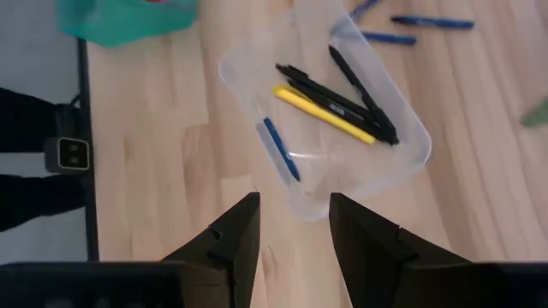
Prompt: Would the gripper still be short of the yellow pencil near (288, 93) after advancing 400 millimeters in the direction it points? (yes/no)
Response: No.

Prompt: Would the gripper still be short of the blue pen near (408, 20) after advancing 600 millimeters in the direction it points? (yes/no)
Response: No.

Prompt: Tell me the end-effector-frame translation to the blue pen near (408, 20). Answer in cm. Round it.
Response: right 15; up 9; forward 26

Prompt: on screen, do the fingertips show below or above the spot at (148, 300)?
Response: Above.

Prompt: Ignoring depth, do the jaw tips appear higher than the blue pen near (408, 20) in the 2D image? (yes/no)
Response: No.

